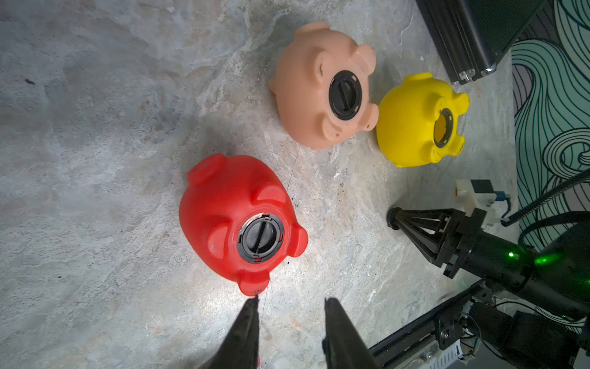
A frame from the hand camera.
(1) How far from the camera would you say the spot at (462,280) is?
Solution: 45 cm
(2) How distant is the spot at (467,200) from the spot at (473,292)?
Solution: 26 cm
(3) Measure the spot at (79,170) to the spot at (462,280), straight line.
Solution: 67 cm
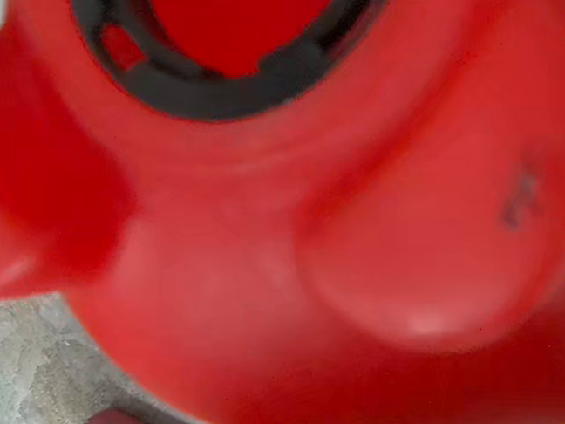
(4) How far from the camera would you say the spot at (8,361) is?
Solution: 25 cm
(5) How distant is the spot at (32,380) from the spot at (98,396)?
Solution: 3 cm
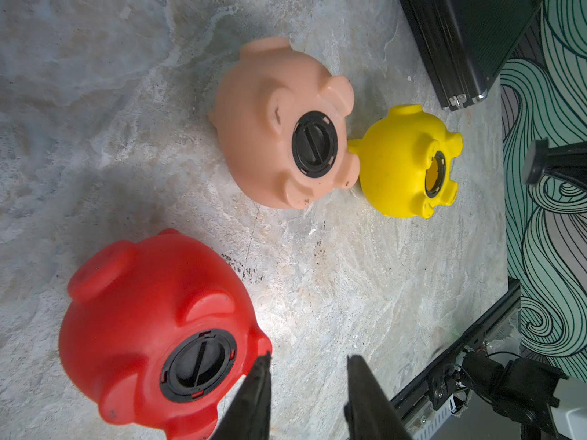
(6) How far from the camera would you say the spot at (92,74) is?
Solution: 20 cm
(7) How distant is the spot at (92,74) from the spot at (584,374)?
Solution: 102 cm
